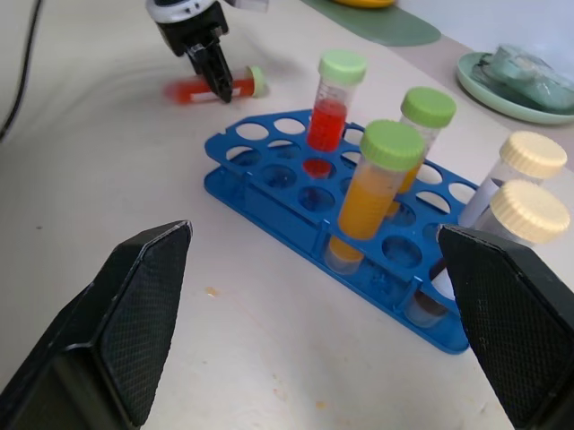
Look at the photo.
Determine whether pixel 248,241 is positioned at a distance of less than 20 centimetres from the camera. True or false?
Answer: false
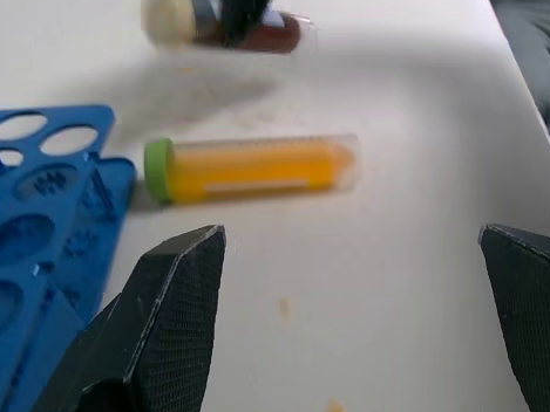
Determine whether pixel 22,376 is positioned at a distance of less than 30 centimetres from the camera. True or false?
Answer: true
